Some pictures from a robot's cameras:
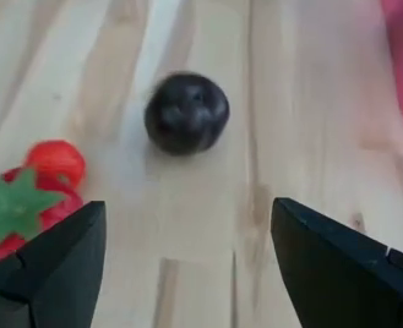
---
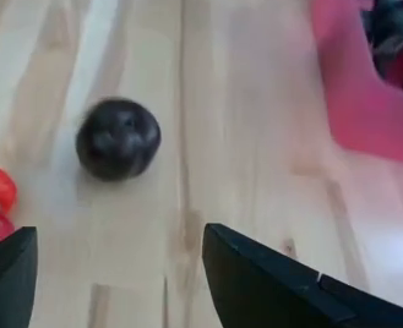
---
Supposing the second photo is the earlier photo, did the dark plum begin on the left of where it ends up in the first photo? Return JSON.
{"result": "yes"}
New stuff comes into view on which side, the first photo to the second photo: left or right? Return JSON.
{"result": "right"}
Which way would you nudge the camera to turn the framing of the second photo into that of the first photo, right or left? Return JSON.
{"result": "left"}
